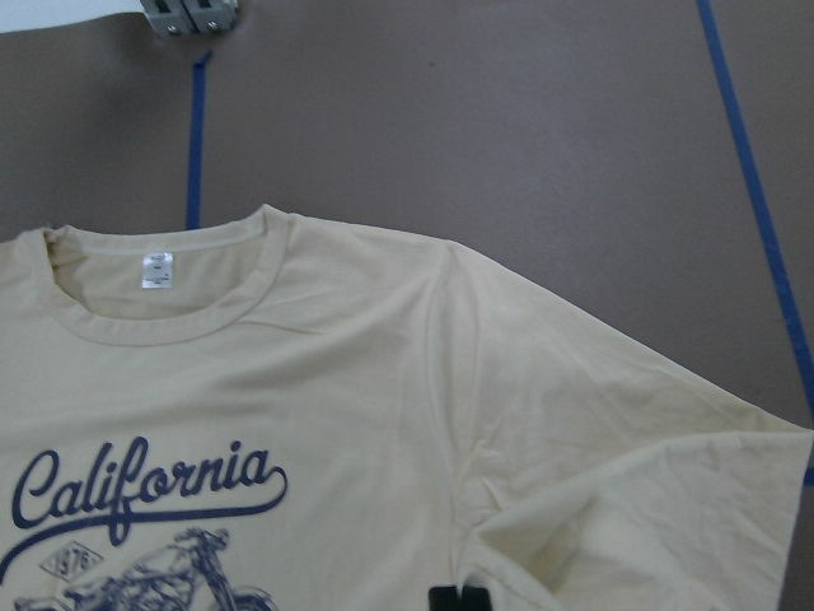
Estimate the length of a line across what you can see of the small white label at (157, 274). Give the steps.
Real size ≈ 2.6 cm
Endpoints: (157, 253), (157, 288)
Size in the image = 288 − 253 = 35 px
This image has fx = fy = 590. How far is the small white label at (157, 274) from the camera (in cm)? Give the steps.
Distance from the camera = focal length × real size / size in the image = 590 × 2.6 / 35 = 43.8 cm
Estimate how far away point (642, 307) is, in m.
0.39
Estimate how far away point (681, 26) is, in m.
0.45
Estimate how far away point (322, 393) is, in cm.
38.4
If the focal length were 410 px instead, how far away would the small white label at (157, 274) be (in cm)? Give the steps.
Distance from the camera = focal length × real size / size in the image = 410 × 2.6 / 35 = 30.5 cm
